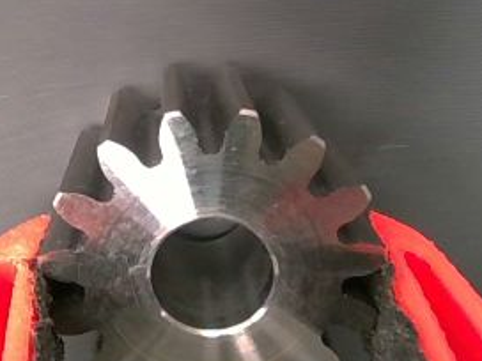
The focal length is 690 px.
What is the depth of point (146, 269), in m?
0.081
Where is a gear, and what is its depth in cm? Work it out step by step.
Position in the image: (204, 262)
Edges: (60, 192), (348, 302)
Size in the image = sqrt((348 - 60)**2 + (302 - 192)**2) = 308 px
True size ~ 3.7 cm
Distance = focal length * true size / size in the image = 690 * 3.7 / 308 = 8.3 cm
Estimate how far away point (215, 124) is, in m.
0.086
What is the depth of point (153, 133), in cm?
9.2
